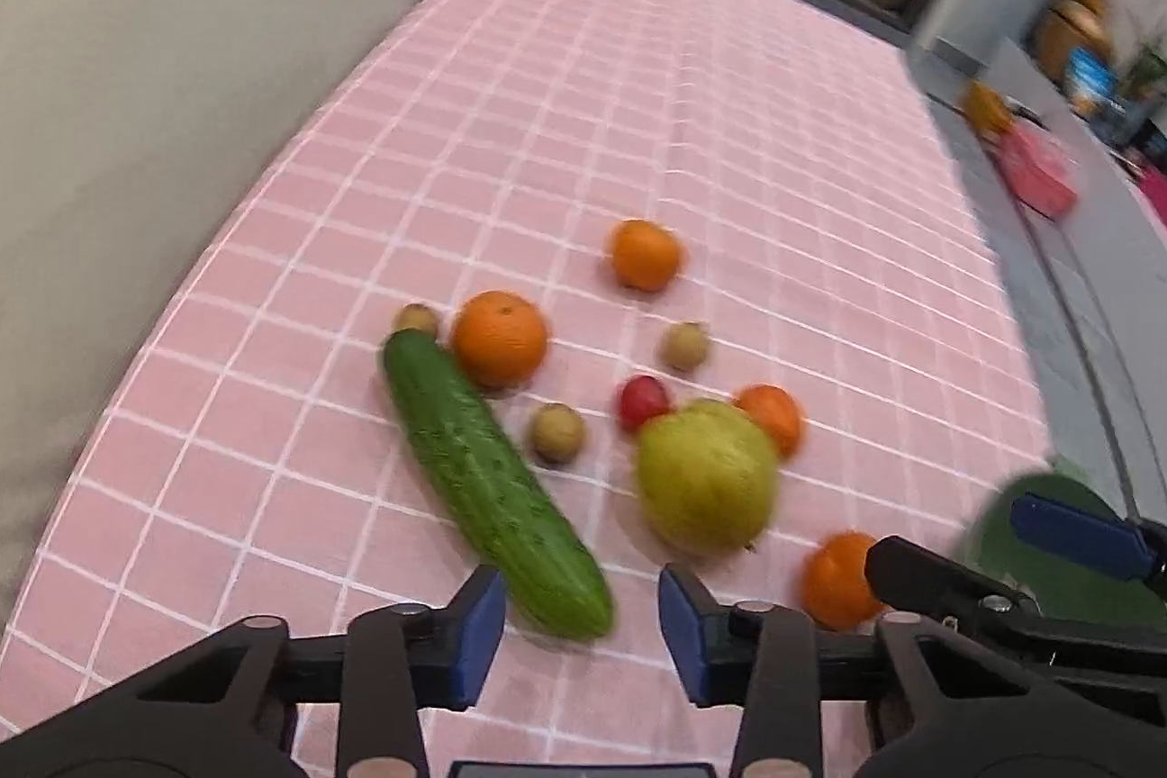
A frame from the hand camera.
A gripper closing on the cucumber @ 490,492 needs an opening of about 0.036 m.
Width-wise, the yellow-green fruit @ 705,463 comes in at 0.059 m.
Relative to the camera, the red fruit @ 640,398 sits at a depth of 0.316 m.
